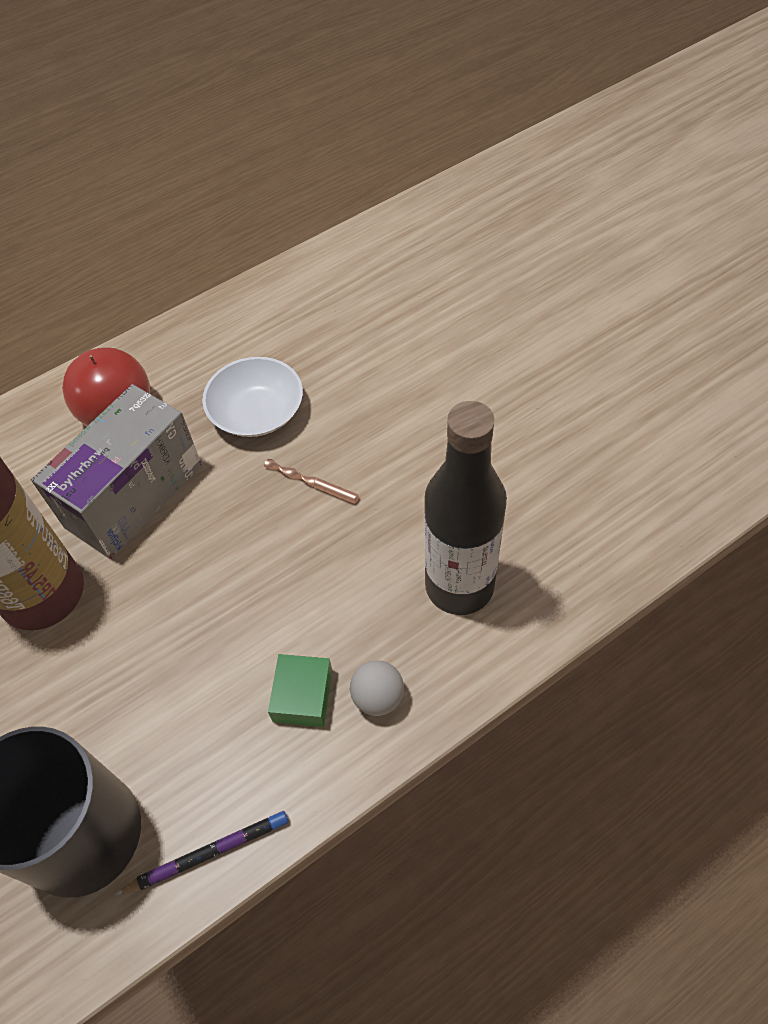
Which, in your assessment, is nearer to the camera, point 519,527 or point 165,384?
point 519,527

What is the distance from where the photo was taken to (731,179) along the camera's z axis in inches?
40.08

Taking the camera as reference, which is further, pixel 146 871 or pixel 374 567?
pixel 374 567

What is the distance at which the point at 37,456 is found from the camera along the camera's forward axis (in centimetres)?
84.8

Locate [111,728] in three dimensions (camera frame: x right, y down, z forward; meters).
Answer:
(-0.219, 0.174, 0.701)

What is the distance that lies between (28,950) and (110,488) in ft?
1.149

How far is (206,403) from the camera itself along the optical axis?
2.758 feet

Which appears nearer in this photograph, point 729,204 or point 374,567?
point 374,567

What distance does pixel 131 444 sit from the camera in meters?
0.749

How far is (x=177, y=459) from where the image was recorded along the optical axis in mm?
795

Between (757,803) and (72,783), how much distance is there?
1130mm

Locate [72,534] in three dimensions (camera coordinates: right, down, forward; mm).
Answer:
(-285, 21, 799)

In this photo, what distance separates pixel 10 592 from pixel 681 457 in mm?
598

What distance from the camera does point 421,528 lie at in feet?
2.582

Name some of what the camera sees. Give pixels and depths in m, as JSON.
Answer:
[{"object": "box", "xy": [119, 470], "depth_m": 0.735}, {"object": "bowl", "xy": [252, 396], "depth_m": 0.871}]

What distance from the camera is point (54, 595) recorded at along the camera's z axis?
2.383 ft

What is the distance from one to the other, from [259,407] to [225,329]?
0.391 feet

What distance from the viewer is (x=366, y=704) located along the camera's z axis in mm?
669
